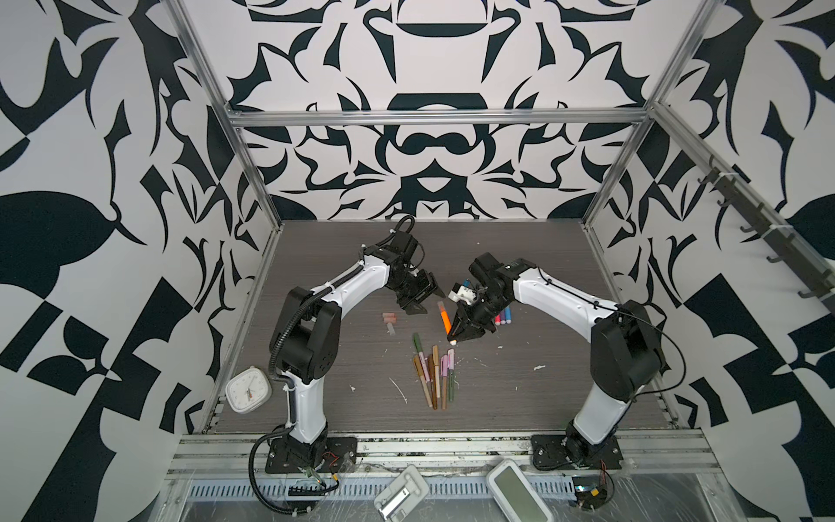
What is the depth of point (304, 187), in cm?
116.2
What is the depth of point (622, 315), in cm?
51.3
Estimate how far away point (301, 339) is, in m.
0.516
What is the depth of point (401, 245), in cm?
77.0
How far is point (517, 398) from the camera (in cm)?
83.6
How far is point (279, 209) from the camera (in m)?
1.244
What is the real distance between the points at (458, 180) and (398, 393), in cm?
70.8
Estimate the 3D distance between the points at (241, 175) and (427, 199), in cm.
62.2
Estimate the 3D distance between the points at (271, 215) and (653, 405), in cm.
131.0
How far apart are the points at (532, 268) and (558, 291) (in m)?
0.088
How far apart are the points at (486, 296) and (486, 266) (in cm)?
6.8
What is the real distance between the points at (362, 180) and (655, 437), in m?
1.095
